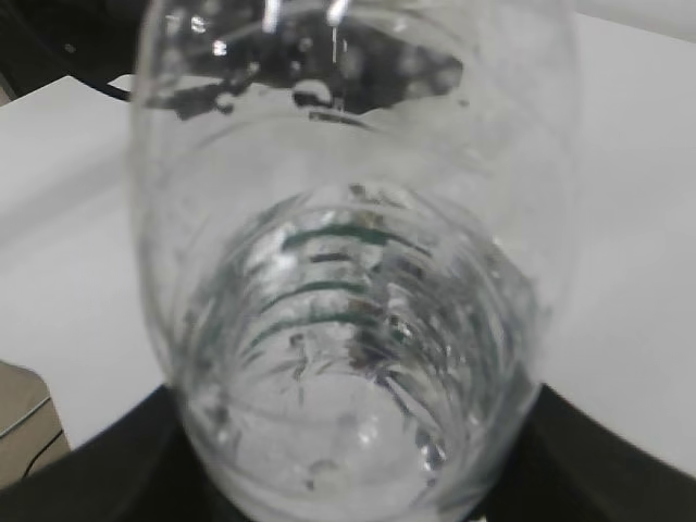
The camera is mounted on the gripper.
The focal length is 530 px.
Point (674,216) appears at a camera distance of 13.4 in.
The z-distance from the camera to point (551,363) is 11.3 in.
As the crow flies, point (107,187) to point (551,363) is 16.2 in.
